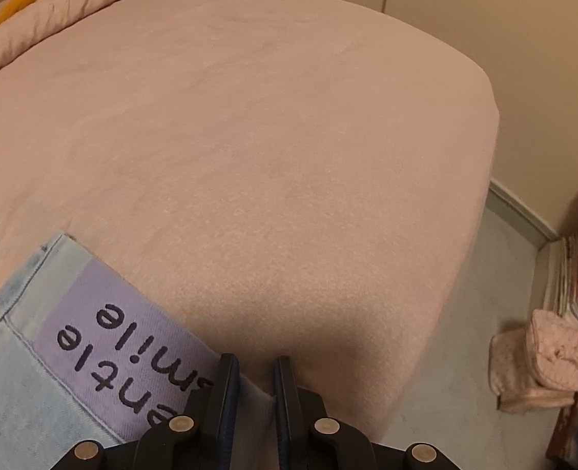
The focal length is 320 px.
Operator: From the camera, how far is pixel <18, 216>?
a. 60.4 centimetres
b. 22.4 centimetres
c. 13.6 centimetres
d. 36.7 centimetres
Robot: c.
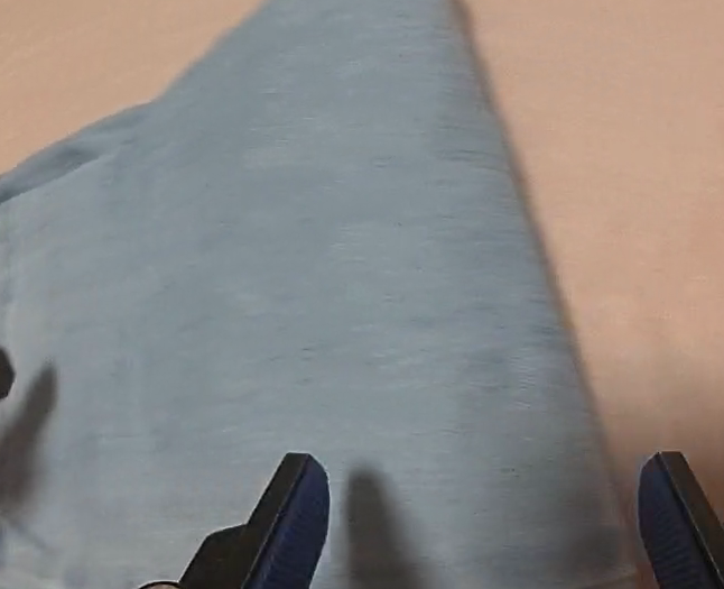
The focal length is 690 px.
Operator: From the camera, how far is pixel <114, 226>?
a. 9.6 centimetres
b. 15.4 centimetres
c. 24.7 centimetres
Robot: c.
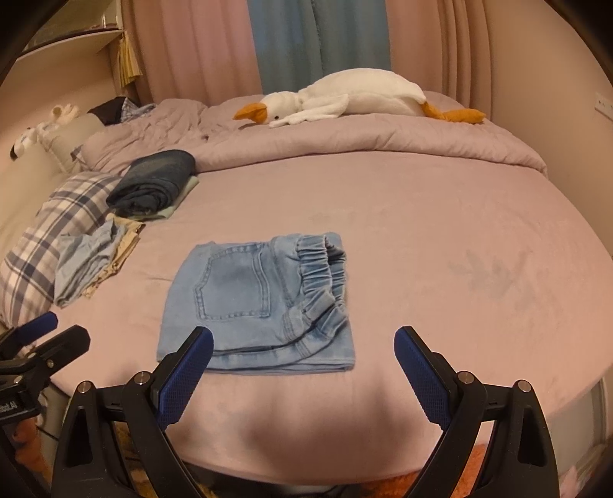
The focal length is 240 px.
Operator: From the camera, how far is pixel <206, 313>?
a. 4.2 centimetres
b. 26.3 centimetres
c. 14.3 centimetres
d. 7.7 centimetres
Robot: b.
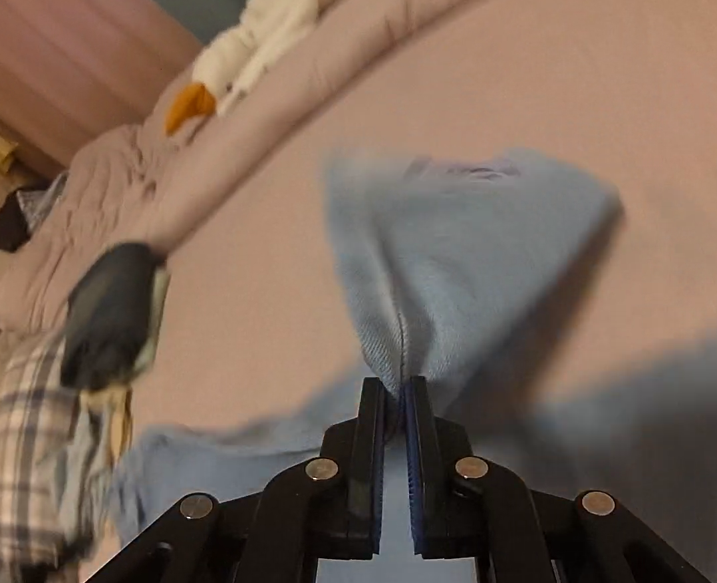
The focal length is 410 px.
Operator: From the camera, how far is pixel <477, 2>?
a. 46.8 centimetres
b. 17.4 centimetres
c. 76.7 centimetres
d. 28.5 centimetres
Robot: a.
